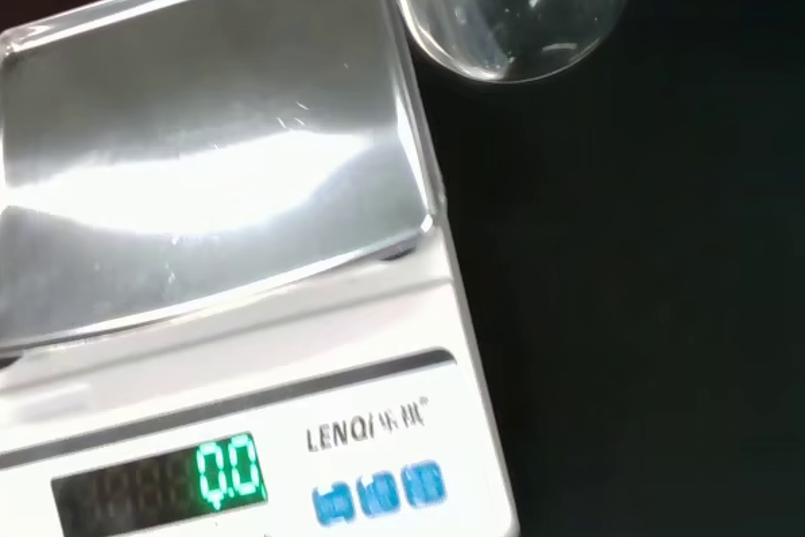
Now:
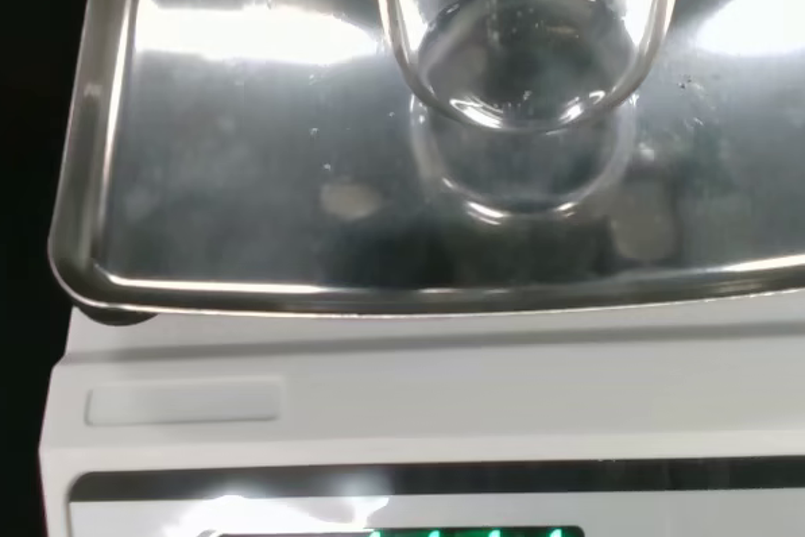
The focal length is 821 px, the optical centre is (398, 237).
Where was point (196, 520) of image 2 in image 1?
[50, 470]
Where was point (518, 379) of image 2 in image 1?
[212, 360]
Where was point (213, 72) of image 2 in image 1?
[39, 225]
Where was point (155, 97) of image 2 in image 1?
[8, 245]
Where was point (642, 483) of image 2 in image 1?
[276, 400]
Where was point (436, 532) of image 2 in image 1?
[176, 449]
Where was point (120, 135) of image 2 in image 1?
out of view
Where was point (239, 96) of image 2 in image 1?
[52, 236]
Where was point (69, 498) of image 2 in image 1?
out of view
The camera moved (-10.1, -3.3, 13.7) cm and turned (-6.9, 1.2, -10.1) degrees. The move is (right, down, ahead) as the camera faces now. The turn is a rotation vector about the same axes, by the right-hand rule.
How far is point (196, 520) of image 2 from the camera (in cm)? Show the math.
In image 1: (50, 470)
Lens distortion: small
Without the rotation = (50, 470) rotated by (6.9, -1.2, 10.1) degrees = (11, 304)
Shift in y = 304 − 520 = -216 px
Pixels from centre = 304 − 237 = 67 px
Depth = (focal length × move down − pixels from centre × move ahead) / shift = (821 × (-3.3) − 67 × 13.7) / (-216) = (-2709.3 − 917.9) / (-216) = -3627.2 / (-216) = 16.8 cm
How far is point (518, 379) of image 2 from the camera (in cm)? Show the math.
In image 1: (212, 360)
Lens distortion: small
Without the rotation = (212, 360) rotated by (6.9, -1.2, 10.1) degrees = (186, 225)
Shift in x = 186 − 518 = -332 px
Pixels from centre = 186 − 398 = -212 px
Depth = (focal length × move right − pixels from centre × move ahead) / shift = (821 × (-10.1) − (-212) × 13.7) / (-332) = (-8292.1 − (-2904.4)) / (-332) = -5387.7 / (-332) = 16.2 cm
